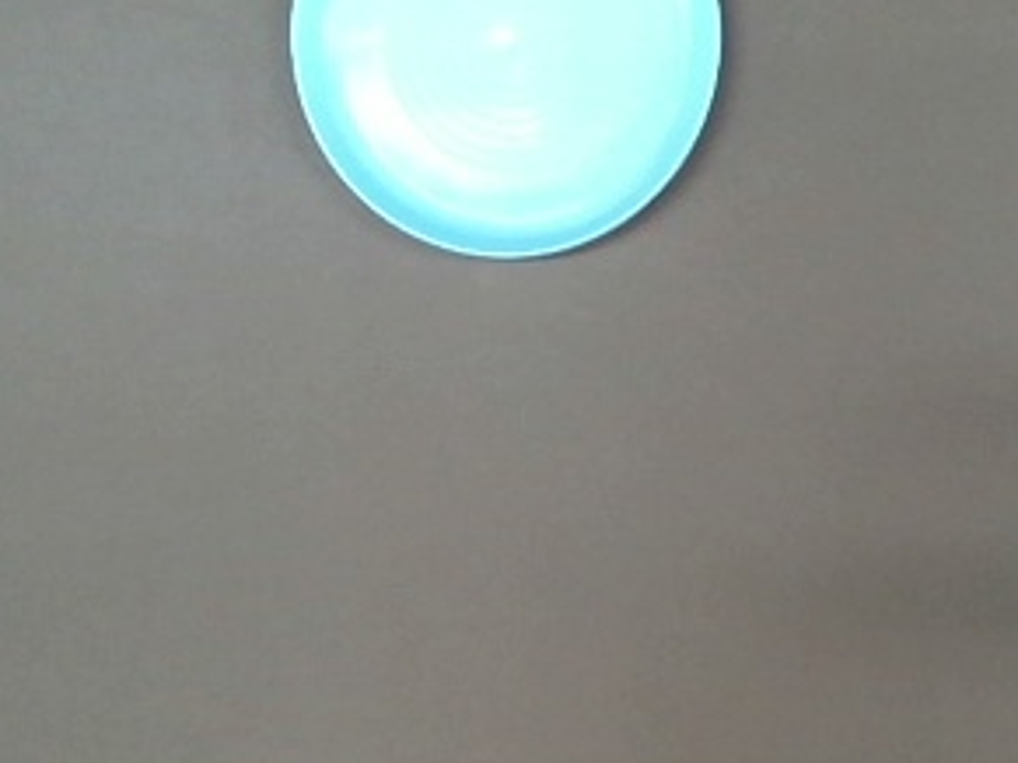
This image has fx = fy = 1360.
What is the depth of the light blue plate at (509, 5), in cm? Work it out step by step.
Actual size ~ 18.3 cm
Edges: (292, 35), (718, 35)
Apparent size = 718 - 292 = 426 px
Depth = focal length * actual size / apparent size = 1360 * 18.3 / 426 = 58.4 cm
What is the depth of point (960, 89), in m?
0.59
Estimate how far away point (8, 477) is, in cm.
63.4
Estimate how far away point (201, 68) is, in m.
0.60
